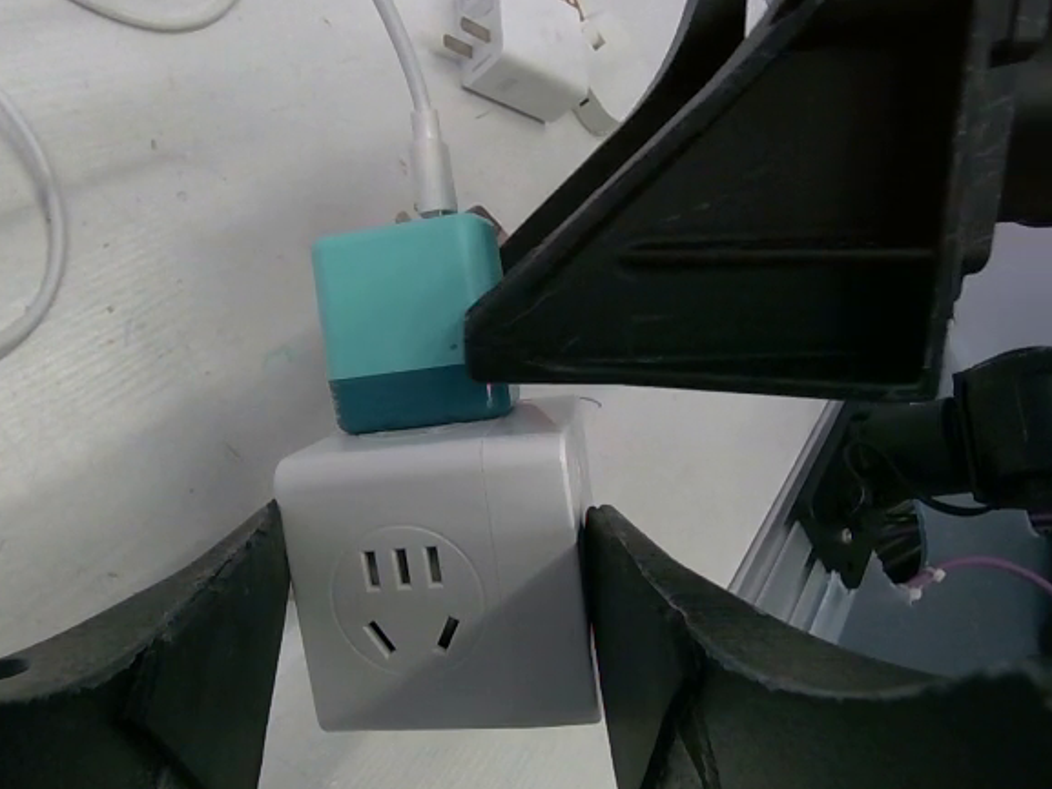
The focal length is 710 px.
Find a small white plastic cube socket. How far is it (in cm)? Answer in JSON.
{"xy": [433, 538], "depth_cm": 13.3}
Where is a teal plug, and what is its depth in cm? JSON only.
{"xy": [396, 288], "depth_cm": 15.2}
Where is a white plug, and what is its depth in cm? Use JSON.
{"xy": [518, 42], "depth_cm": 31.8}
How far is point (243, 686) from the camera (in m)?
0.113
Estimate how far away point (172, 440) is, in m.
0.217
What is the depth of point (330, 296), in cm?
15.4
